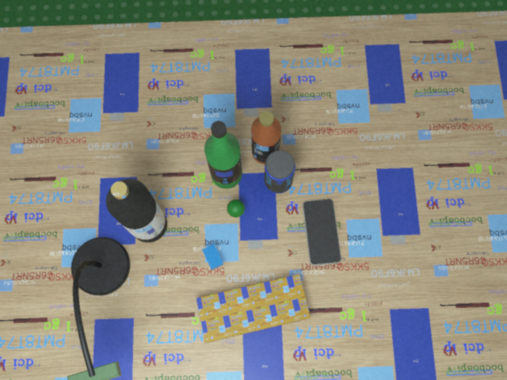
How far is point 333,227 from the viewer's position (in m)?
1.37

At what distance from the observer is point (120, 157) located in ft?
4.68

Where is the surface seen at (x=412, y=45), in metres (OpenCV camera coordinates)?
(0.410, -0.373, 1.502)

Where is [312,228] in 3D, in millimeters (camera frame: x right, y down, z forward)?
(139, 90, 1367)

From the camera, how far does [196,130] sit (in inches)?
56.84

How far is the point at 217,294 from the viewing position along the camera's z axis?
1309mm

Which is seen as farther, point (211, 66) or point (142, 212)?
point (211, 66)

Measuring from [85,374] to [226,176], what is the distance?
19.92 inches

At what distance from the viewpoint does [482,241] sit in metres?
1.36

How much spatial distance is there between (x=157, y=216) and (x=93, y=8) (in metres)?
1.47

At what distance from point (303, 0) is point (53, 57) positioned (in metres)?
1.22

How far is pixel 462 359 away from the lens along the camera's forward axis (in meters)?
1.29

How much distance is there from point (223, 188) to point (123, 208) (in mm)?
334

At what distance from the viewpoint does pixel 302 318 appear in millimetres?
1293

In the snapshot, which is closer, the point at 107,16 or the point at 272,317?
the point at 272,317

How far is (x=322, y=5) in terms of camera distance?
2.38m

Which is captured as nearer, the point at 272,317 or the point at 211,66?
the point at 272,317
